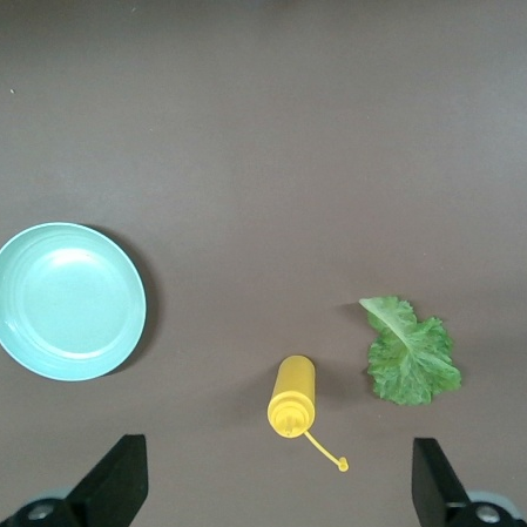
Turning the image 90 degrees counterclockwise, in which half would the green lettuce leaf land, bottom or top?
top
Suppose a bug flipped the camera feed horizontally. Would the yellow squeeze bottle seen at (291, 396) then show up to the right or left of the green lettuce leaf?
right
